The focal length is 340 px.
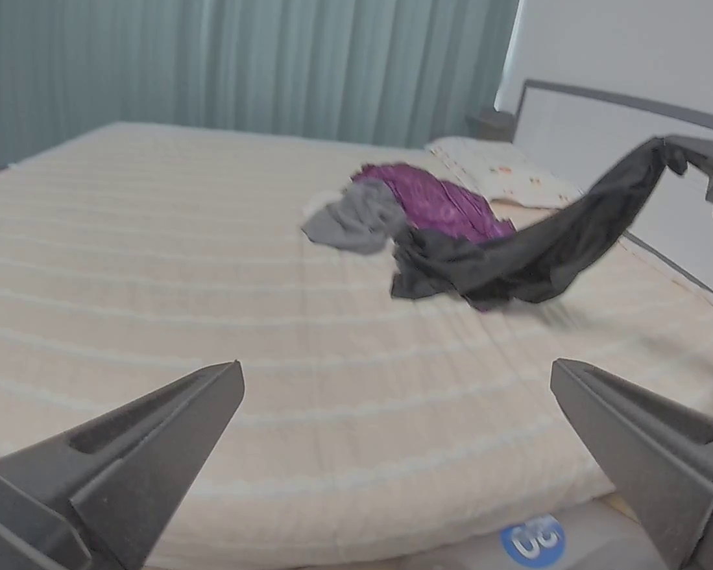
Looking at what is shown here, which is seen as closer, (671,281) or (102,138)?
(671,281)

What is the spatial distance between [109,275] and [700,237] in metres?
1.293

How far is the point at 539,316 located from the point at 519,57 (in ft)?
5.250

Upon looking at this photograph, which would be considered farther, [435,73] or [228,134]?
[435,73]

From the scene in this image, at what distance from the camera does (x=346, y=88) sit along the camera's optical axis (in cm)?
157.4

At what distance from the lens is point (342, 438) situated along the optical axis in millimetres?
354

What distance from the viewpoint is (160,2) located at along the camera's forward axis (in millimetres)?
1212

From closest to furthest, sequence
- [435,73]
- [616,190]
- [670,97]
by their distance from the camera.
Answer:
[616,190], [670,97], [435,73]

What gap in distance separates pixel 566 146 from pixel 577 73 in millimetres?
322

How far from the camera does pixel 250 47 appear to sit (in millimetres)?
1409

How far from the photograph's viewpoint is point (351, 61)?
4.885 ft

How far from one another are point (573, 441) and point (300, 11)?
1899mm

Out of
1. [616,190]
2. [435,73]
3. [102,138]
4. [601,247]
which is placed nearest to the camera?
[616,190]

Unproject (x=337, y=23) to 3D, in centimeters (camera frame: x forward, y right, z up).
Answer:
(136.5, -13.3, 129.2)

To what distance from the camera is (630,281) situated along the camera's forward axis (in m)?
0.666

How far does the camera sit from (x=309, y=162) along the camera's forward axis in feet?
3.691

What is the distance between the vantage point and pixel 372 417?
0.377 meters

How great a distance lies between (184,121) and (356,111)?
958 millimetres

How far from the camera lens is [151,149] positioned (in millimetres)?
1032

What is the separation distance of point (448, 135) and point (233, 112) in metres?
1.255

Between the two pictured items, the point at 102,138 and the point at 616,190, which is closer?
the point at 616,190

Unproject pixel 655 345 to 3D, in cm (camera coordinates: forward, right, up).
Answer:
(47.9, 53.0, -14.2)

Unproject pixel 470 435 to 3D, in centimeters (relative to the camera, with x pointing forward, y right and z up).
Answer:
(36.3, 12.3, -17.4)
